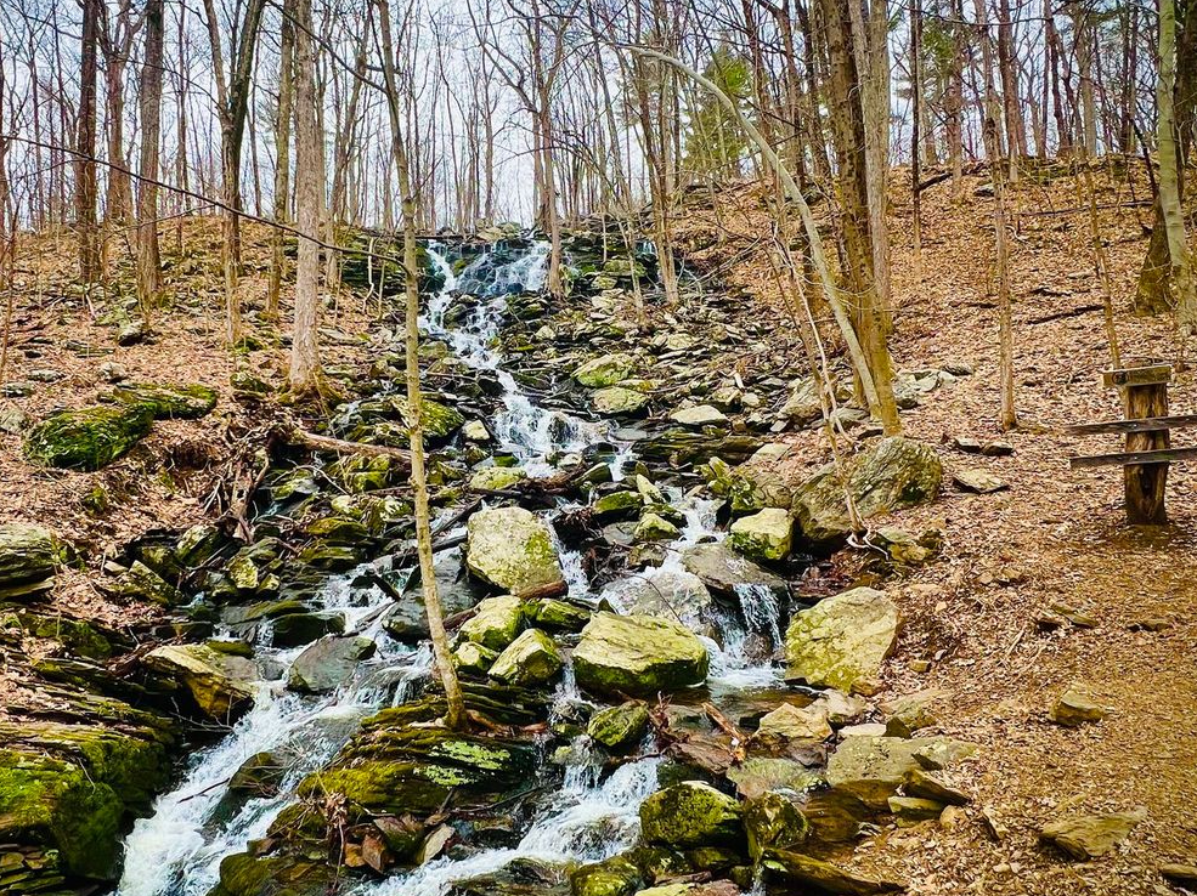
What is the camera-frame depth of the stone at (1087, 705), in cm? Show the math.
Edge pixels: (1062, 692), (1101, 720)
Real size across the view ≈ 25.1 cm
Size in pixels = √((1101 − 1062)² + (720 − 692)²) = 48 px
Focal length ≈ 710 px
Distance = focal length × real size / size in pixels = 710 × 25.1 / 48 = 371.3 cm
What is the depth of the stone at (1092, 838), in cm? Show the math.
Edge pixels: (1040, 832), (1144, 818)
Real size across the view ≈ 41.5 cm
Size in pixels = √((1144 − 1040)² + (832 − 818)²) = 105 px
Distance = focal length × real size / size in pixels = 710 × 41.5 / 105 = 280.6 cm
